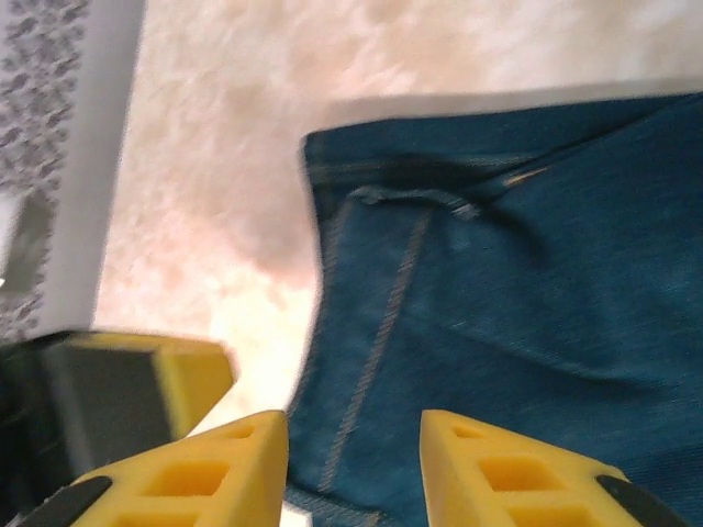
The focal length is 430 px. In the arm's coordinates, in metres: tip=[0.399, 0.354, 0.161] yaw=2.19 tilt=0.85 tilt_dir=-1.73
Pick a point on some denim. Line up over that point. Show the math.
Denim: pixel (513, 253)
Where the gripper would land: (514, 376)
Offset right in the image ≈ 0.000 m
Offset up in the image ≈ 0.050 m
Image right, in the arm's axes = (cos(yaw), sin(yaw)) = (cos(2.19), sin(2.19)) = (-0.580, 0.814)
Image up, in the arm's axes = (-sin(yaw), cos(yaw)) = (-0.814, -0.580)
Move = offset right · image right + offset up · image up = 0.000 · (-0.580, 0.814) + 0.050 · (-0.814, -0.580) = (-0.041, -0.029) m
New position = tip + move = (0.399, 0.354) + (-0.041, -0.029) = (0.358, 0.325) m
Length of the move = √((-0.041)² + (-0.029)²) = 0.050 m
Already lined up (within 0.02 m)? 0.050 ≥ 0.02, so no
